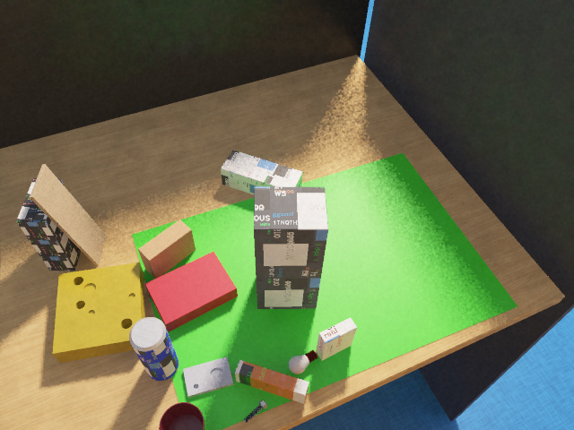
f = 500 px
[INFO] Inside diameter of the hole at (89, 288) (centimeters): 2.1 cm
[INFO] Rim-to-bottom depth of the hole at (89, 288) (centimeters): 0.3 cm
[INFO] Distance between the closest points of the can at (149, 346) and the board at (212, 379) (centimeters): 0.9 cm
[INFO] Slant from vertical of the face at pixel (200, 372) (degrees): 90°
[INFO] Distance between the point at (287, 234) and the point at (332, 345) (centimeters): 22.0 cm
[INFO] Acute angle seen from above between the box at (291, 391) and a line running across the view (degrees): 18°
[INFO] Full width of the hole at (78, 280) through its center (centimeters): 1.7 cm
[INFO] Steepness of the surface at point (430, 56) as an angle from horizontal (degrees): 90°
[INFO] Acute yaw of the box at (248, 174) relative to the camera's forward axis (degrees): 70°
